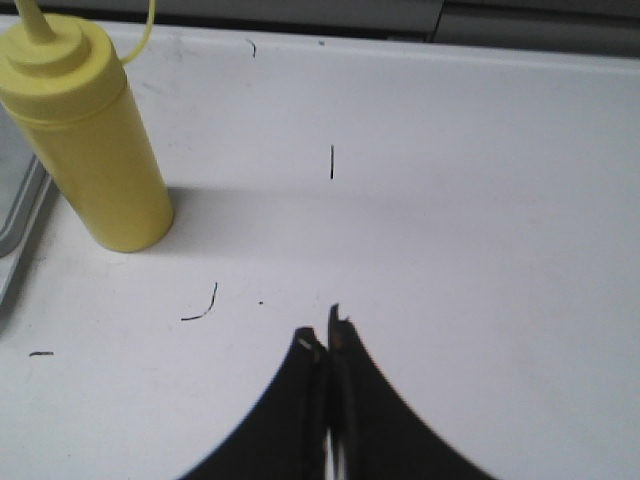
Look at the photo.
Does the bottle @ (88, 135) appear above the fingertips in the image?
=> Yes.
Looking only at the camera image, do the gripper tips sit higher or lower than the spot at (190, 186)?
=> Lower.
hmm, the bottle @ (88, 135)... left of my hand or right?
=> Left.
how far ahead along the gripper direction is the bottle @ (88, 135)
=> 17 cm.
